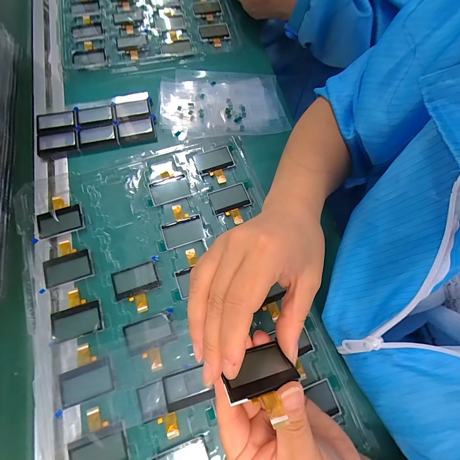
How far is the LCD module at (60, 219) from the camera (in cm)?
28.0
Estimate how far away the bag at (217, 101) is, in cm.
34.3
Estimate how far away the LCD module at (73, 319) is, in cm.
24.8
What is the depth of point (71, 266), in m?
0.26
